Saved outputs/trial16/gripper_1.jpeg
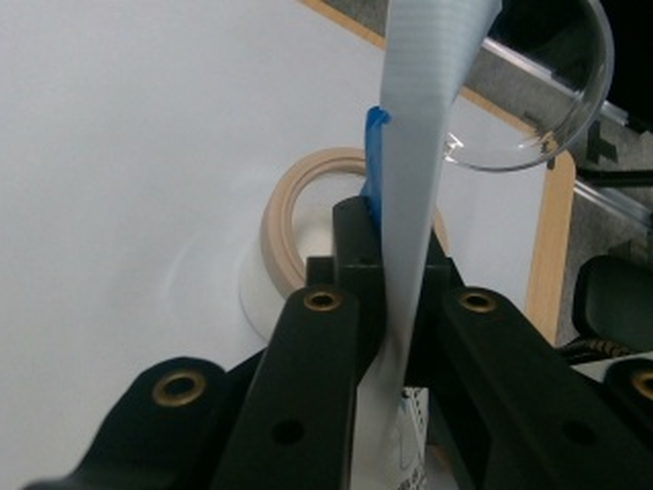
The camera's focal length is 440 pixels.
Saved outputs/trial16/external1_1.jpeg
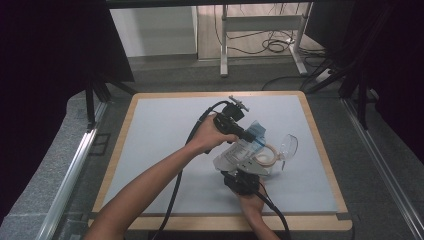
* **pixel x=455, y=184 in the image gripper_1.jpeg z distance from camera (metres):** 0.342
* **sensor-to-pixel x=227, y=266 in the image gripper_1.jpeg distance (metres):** 0.261
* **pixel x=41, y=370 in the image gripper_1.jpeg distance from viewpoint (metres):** 0.215
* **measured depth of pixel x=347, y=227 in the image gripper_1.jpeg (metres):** 0.104
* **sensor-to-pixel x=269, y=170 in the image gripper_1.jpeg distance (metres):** 0.292
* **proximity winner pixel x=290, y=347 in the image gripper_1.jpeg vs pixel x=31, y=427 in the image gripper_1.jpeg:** pixel x=290, y=347 in the image gripper_1.jpeg
